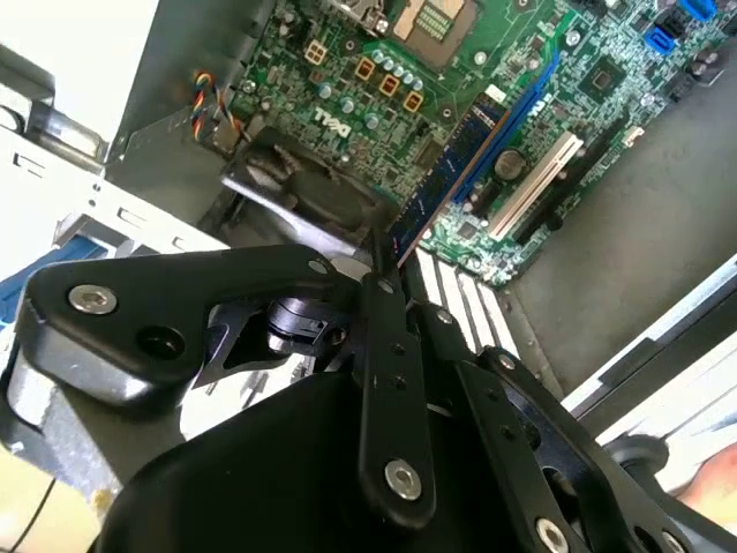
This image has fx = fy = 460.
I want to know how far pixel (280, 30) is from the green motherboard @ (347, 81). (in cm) 5.0
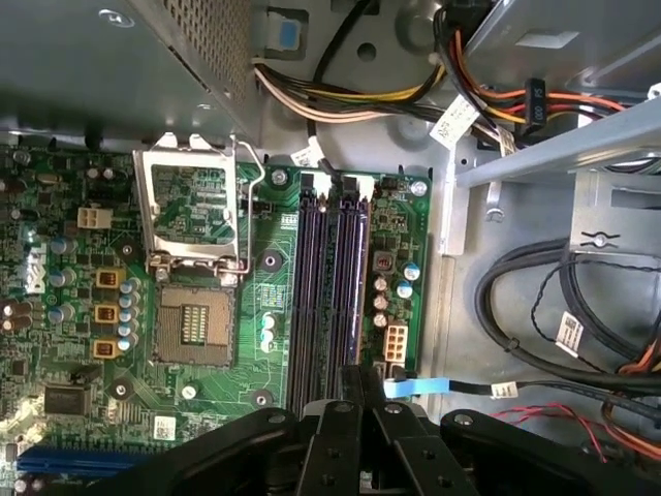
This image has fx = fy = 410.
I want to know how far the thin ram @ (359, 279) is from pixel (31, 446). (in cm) 20.0
